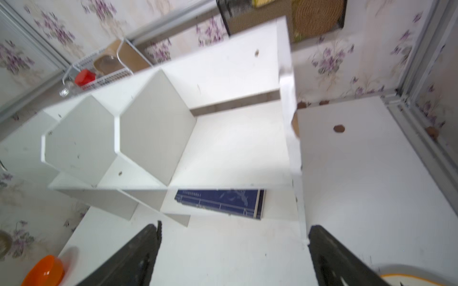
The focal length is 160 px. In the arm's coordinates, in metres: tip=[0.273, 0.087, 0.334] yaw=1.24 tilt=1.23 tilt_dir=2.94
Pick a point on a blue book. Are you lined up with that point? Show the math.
Blue book: pixel (242, 203)
Spot straight below the gripper: (288, 282)
Offset right in the image ~ -0.045 m
Offset up in the image ~ 0.097 m
Image right, in the arm's axes = (cos(yaw), sin(yaw)) = (cos(1.24), sin(1.24)) = (0.325, 0.946)
Image up, in the arm's axes = (-sin(yaw), cos(yaw)) = (-0.946, 0.325)
Move = offset right * image right + offset up * image up = -0.045 * (0.325, 0.946) + 0.097 * (-0.946, 0.325) = (-0.106, -0.011) m
Goal = tip + move = (0.273, 0.087) + (-0.106, -0.011) = (0.167, 0.076) m
Length of the move = sqrt((-0.106)**2 + (-0.011)**2) = 0.107 m
Lined up (within 0.02 m)? 0.107 >= 0.02, so no
